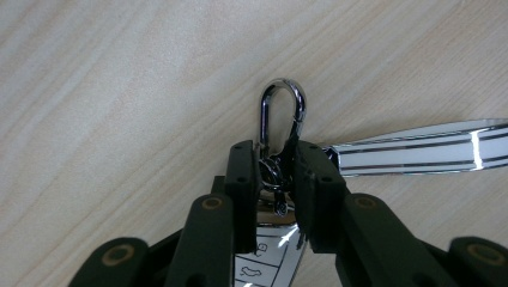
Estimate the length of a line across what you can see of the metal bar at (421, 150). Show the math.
Physical size: about 2.1 cm
Edge pixels: (419, 127), (424, 173)
Size in pixels = sqrt((424 - 419)^2 + (173 - 127)^2) = 46 px
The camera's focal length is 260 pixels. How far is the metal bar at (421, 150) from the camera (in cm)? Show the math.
Depth = focal length * physical size / size in pixels = 260 * 2.1 / 46 = 11.9 cm
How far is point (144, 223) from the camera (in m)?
0.114
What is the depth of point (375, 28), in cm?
10.8
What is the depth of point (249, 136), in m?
0.111
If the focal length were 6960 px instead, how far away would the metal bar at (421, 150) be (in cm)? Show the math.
Depth = focal length * physical size / size in pixels = 6960 * 2.1 / 46 = 317.7 cm
